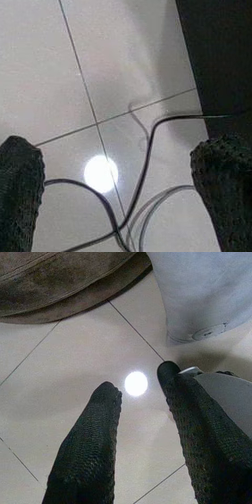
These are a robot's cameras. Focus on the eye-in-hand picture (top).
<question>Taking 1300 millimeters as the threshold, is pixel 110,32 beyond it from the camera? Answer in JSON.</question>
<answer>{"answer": false}</answer>
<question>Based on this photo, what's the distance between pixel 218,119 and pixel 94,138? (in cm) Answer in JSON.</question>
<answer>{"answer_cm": 26.8}</answer>
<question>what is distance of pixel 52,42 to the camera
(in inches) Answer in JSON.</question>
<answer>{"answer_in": 26.0}</answer>
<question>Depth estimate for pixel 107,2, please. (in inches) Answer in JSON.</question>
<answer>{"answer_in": 27.6}</answer>
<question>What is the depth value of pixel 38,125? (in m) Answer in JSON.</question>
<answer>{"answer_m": 0.657}</answer>
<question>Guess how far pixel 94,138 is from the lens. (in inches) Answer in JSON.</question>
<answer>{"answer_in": 27.6}</answer>
